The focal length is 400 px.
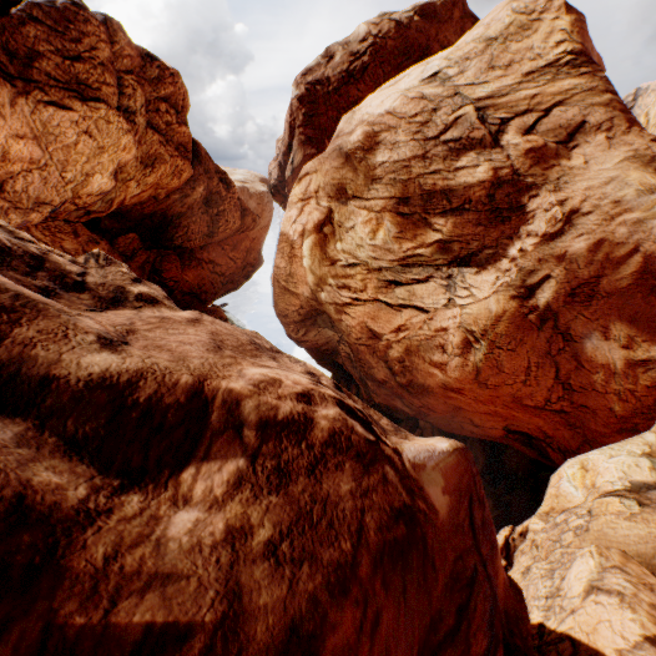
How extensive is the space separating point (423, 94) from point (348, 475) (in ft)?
86.4

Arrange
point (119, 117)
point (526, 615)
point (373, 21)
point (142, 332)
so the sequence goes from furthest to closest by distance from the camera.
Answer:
1. point (373, 21)
2. point (119, 117)
3. point (526, 615)
4. point (142, 332)

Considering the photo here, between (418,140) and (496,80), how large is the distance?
719 cm

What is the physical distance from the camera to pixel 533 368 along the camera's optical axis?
20710mm

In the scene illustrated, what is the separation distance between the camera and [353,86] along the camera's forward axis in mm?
43219

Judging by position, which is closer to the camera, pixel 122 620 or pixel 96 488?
pixel 122 620

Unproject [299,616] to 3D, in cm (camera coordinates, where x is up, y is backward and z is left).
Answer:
(-295, -423, 31)

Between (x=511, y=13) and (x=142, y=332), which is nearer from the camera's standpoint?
(x=142, y=332)

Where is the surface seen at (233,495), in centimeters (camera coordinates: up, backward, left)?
(-200, -479, 114)

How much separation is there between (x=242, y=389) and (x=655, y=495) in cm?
1422

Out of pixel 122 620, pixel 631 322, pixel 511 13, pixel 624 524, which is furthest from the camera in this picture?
pixel 511 13

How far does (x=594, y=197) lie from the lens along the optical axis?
2036 centimetres

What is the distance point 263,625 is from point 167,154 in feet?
107

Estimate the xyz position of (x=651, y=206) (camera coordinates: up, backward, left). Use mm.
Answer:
(5639, -19261, -14759)

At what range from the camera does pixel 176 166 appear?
30472 mm

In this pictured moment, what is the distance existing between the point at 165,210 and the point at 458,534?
117 feet

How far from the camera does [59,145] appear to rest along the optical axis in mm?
22743

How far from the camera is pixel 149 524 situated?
4.20 metres

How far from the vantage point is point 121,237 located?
1384 inches

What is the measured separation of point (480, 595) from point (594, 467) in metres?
12.4

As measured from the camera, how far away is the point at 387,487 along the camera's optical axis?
5.87m

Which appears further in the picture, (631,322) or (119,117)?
(119,117)

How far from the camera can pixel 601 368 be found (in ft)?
65.8
